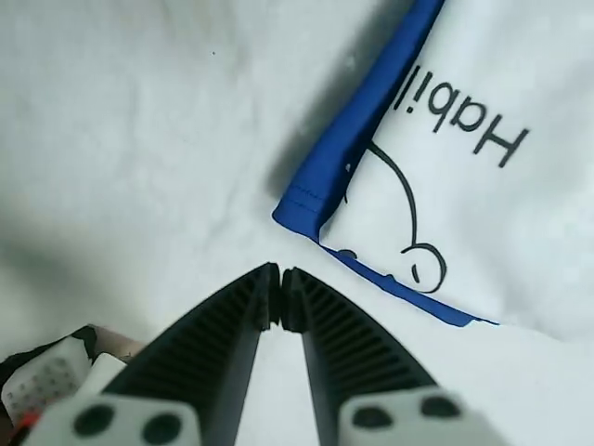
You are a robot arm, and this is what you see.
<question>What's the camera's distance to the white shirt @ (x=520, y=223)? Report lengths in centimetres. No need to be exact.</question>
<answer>19cm</answer>
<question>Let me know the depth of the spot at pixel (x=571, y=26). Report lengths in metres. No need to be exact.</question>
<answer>0.16m</answer>
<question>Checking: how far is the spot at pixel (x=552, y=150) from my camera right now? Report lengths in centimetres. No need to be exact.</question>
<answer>18cm</answer>
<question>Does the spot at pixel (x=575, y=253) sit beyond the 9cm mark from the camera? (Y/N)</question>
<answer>Y</answer>
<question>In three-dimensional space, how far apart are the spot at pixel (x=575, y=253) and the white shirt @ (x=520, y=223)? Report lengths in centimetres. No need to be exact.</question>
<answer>3cm</answer>
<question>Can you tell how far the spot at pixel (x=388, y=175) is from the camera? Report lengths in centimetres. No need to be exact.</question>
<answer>18cm</answer>
